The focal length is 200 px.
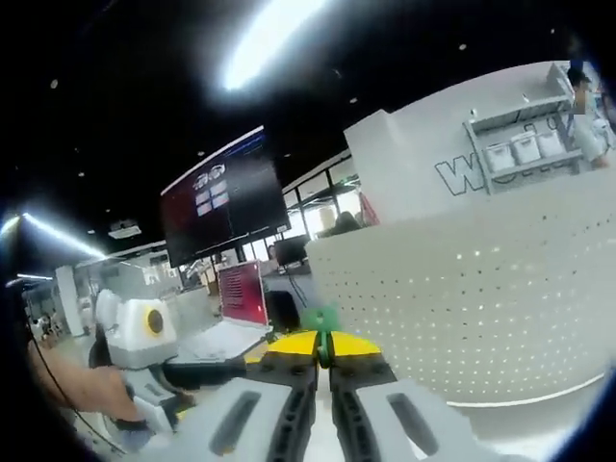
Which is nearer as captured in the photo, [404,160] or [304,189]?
[404,160]

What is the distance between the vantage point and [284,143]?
3.02 metres

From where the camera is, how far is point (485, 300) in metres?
0.20

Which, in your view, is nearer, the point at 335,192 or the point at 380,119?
the point at 380,119

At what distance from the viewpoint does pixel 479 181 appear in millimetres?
1866

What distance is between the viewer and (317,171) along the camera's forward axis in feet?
14.14

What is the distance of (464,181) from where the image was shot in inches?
79.29

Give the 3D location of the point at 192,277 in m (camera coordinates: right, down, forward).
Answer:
(-2.919, 0.934, 3.897)

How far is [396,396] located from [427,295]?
0.829ft

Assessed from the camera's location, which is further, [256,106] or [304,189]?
[304,189]

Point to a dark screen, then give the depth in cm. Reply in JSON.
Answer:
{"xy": [212, 197], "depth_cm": 63.5}

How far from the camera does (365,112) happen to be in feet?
8.18

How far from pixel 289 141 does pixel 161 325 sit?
10.735 ft

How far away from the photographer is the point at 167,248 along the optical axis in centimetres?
71.4

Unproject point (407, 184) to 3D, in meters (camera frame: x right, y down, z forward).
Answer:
(1.157, -0.695, 2.474)

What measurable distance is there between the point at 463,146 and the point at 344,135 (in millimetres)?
1926

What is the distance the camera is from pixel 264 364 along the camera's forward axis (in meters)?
0.07

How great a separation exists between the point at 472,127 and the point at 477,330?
2085 millimetres
